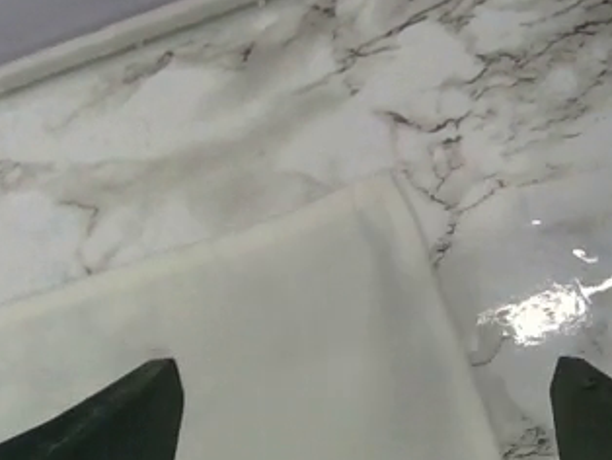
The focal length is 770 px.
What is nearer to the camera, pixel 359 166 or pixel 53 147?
pixel 359 166

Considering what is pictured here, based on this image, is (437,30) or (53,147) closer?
(437,30)

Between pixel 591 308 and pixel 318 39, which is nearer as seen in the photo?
pixel 591 308

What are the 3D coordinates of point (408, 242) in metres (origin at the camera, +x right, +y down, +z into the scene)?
(0.038, 0.005, 0.284)

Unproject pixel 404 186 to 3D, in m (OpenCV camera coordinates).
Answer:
(0.037, -0.016, 0.287)

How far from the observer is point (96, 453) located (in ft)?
0.36

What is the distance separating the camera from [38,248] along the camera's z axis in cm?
30.8

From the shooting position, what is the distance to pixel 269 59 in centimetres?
30.1

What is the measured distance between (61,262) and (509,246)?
171mm

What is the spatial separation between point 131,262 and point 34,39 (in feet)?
0.32

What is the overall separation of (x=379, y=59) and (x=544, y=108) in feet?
0.21

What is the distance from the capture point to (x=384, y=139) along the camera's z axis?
29.0cm

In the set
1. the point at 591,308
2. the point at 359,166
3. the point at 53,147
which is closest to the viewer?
the point at 591,308

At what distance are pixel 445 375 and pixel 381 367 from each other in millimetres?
24

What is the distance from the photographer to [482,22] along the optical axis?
0.29 meters

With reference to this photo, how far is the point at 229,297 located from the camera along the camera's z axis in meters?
0.29

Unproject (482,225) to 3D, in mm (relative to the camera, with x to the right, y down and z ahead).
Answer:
(66, -2, 280)

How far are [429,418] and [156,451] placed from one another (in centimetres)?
16.1

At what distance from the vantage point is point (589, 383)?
0.396ft

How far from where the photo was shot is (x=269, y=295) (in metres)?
0.29

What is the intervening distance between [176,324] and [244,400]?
3.9 cm

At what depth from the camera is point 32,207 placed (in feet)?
1.02

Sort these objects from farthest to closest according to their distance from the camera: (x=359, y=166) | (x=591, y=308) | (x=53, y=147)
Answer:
1. (x=53, y=147)
2. (x=359, y=166)
3. (x=591, y=308)
